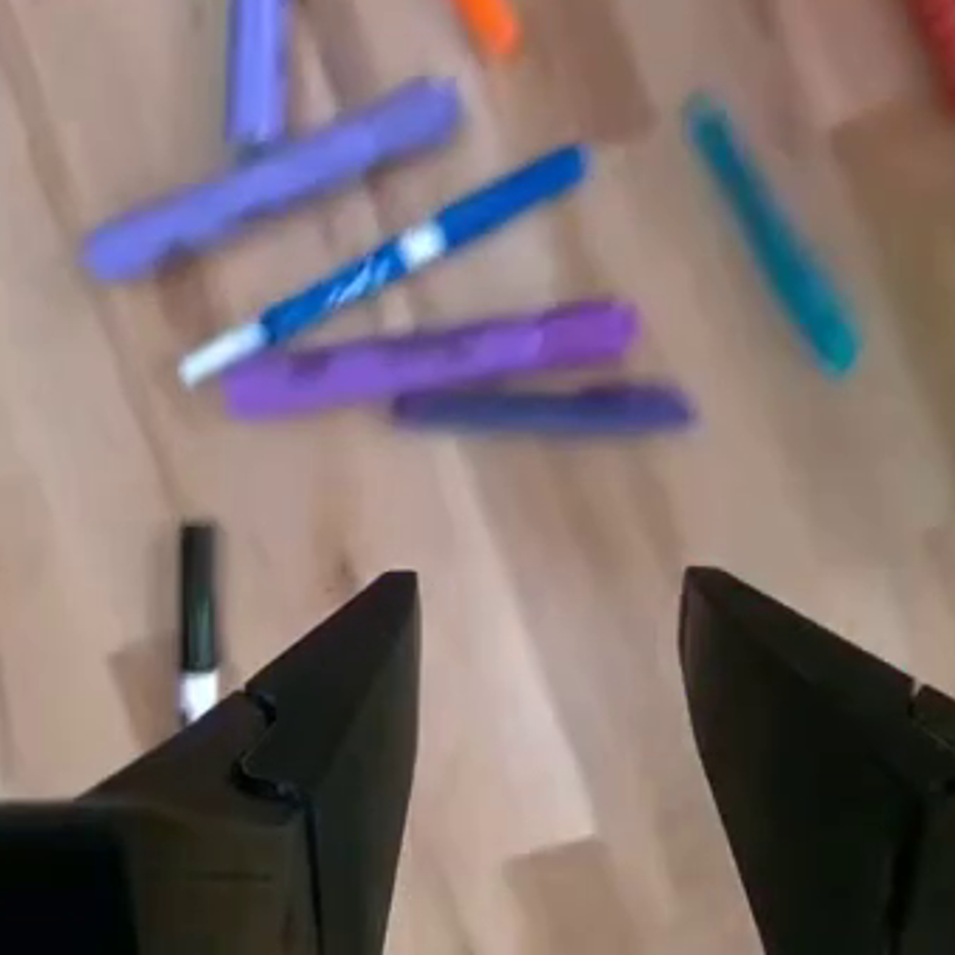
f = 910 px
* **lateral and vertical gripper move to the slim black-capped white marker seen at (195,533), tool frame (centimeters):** left by 10, then down by 7
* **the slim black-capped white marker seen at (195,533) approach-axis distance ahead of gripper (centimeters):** 16
